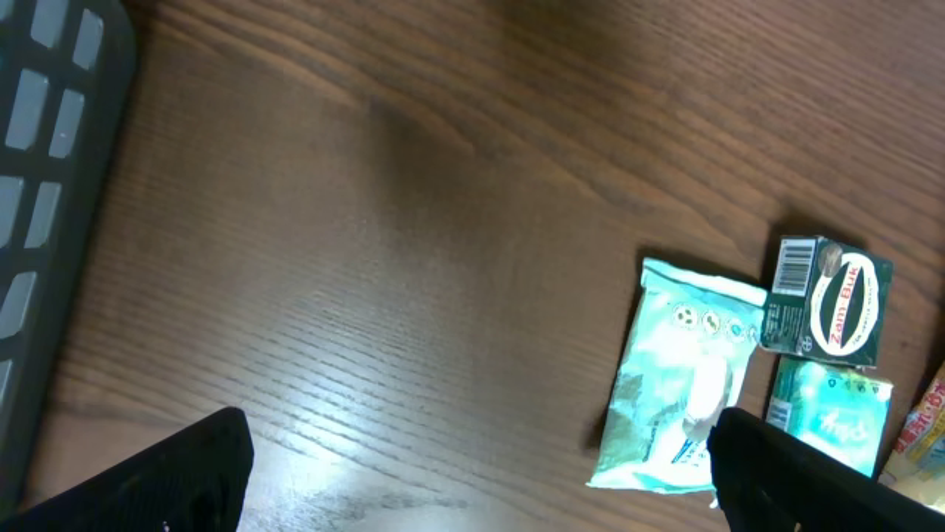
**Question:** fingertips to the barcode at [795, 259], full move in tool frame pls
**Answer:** 17.4cm right; 3.8cm down; 16.5cm forward

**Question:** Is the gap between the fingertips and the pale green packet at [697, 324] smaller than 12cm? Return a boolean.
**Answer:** False

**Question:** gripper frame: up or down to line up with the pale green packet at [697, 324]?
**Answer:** Down

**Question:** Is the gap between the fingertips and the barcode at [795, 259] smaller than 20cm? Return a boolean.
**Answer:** False

